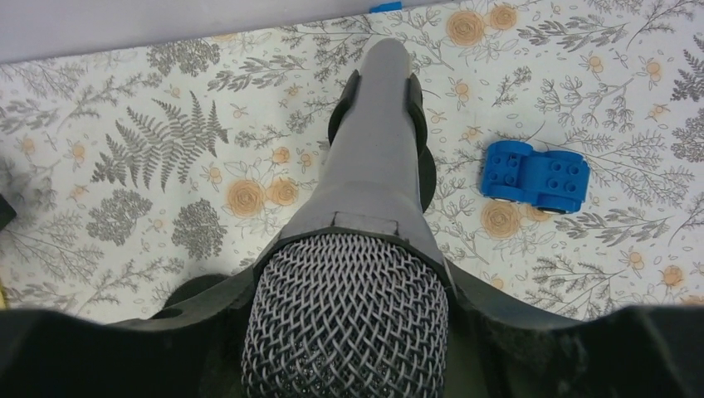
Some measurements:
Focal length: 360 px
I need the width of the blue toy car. 48 mm wide.
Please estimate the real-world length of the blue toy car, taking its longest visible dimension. Best guess, 92 mm.
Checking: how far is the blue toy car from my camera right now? Looks like 327 mm.
